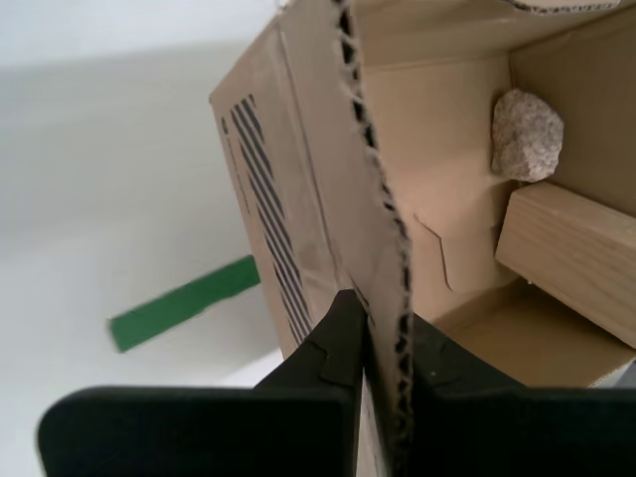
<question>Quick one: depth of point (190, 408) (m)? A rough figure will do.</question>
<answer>0.03 metres from the camera.</answer>
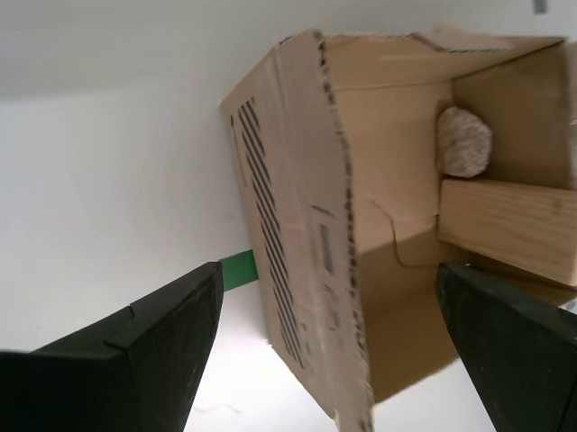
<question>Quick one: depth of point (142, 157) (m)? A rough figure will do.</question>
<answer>0.24 metres from the camera.</answer>
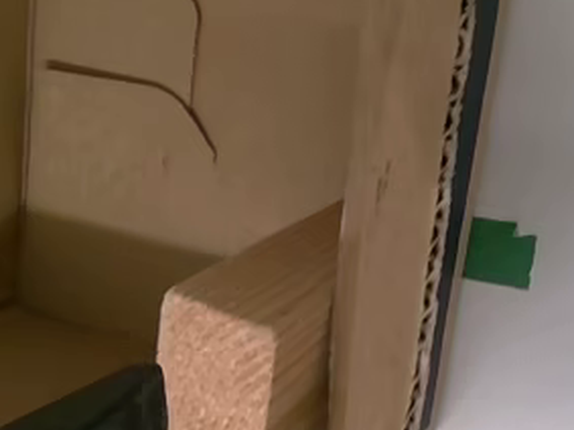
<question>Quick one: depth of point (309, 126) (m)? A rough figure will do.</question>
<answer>0.34 metres from the camera.</answer>
